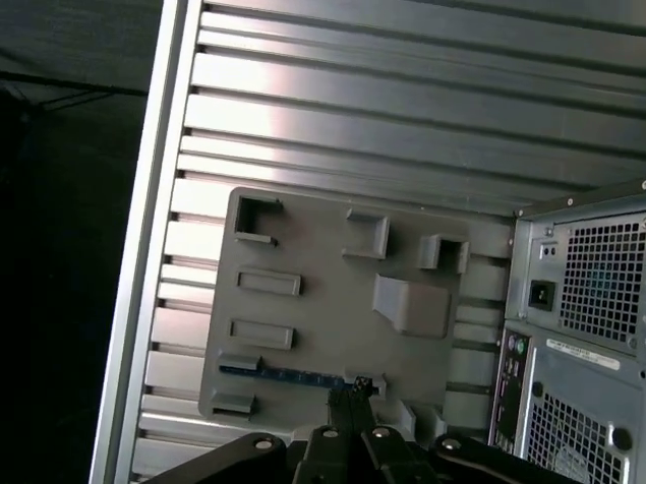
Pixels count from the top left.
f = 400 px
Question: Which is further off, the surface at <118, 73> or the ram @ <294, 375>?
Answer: the surface at <118, 73>

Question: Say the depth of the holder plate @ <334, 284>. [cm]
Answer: about 36.0 centimeters

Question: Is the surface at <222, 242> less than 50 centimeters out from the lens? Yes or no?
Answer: yes

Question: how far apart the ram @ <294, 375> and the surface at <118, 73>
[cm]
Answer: about 120.3 centimeters

